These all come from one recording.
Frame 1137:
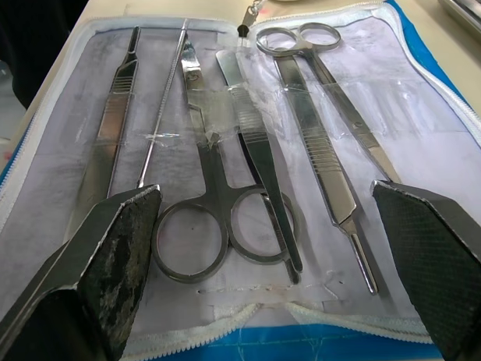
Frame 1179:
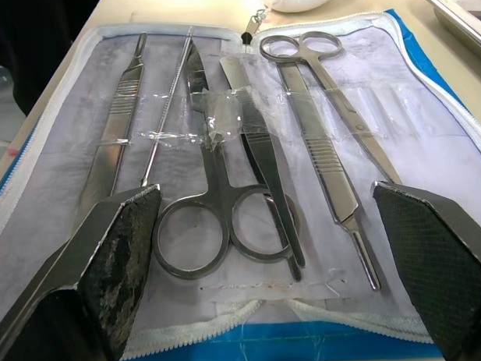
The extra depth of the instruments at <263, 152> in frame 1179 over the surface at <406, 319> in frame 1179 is 3.2cm.
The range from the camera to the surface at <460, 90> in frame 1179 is 14.9cm.
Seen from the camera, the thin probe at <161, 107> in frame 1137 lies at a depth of 12.9cm.
